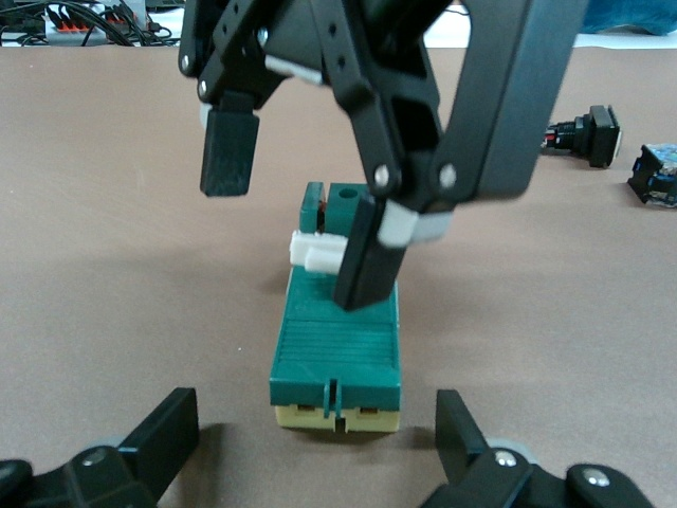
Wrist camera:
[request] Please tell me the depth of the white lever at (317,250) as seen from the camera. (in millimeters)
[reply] Approximately 159 mm.
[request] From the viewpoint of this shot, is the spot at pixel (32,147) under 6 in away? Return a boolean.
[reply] false
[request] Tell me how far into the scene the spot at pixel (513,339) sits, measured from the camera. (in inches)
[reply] 7.3 in.
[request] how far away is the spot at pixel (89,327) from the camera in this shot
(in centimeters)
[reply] It's roughly 18.9 cm from the lens.
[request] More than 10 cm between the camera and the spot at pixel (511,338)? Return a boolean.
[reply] true
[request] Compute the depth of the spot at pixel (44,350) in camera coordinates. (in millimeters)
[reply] I'd estimate 178 mm.
